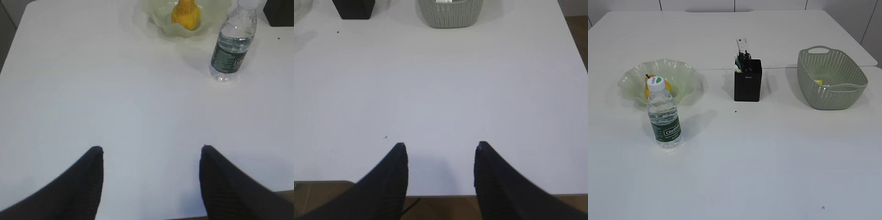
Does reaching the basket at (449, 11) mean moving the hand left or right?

right

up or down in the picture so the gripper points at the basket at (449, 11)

up

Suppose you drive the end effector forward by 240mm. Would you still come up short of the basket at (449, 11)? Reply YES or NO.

YES

